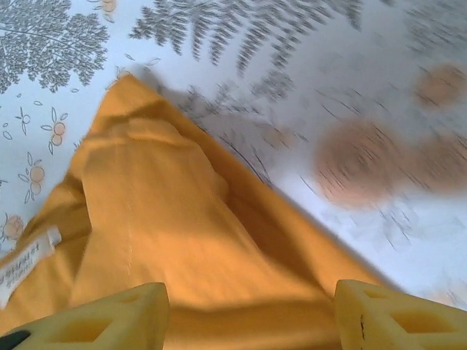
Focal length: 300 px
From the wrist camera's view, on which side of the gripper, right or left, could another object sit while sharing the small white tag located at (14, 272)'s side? left
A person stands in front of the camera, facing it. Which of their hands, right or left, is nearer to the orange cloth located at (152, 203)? right
